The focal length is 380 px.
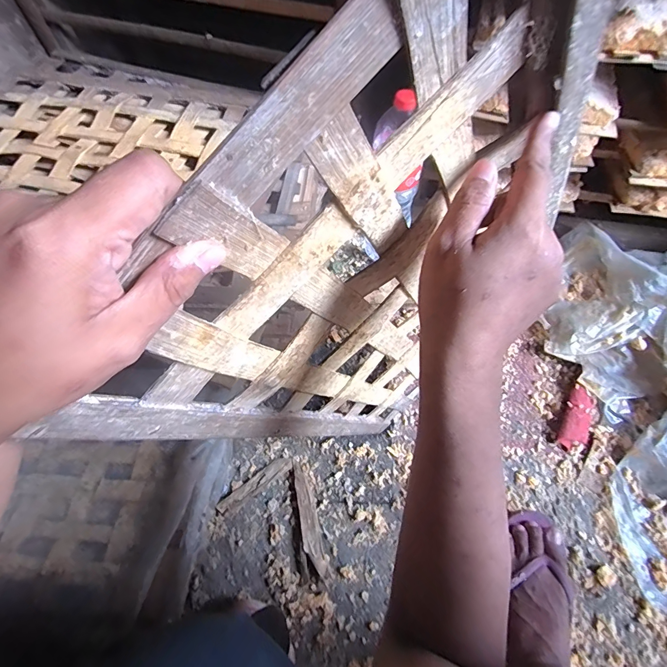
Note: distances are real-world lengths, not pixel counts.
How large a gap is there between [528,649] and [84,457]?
0.63 metres

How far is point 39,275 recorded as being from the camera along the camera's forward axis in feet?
0.40

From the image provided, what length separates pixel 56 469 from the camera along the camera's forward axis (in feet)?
1.86

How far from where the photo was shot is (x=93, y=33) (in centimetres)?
80.3

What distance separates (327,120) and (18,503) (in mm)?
672

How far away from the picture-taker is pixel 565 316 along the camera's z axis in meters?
0.70

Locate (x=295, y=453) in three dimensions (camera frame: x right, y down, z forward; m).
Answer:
(-0.062, 0.198, 0.630)

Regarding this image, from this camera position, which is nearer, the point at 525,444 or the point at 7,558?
the point at 7,558

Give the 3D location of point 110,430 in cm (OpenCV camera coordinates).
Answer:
(-12.5, 5.4, 21.4)

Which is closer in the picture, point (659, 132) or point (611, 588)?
point (611, 588)

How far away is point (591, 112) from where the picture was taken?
544mm

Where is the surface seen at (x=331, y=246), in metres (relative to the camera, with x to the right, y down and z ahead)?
(-0.001, -0.051, 0.223)

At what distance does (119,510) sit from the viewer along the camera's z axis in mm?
527

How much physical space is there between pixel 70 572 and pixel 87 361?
517 mm

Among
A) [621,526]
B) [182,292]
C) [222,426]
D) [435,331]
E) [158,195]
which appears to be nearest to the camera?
[158,195]

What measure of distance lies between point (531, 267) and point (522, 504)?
0.52 meters

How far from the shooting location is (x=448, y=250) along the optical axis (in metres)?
0.21

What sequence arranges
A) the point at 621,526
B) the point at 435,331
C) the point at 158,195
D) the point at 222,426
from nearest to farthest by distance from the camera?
the point at 158,195 < the point at 435,331 < the point at 222,426 < the point at 621,526

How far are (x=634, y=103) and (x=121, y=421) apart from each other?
82.3 centimetres

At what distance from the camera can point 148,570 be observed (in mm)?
471

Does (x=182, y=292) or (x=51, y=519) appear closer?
(x=182, y=292)

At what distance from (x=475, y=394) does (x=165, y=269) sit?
18.1 centimetres

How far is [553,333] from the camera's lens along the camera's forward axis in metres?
0.69
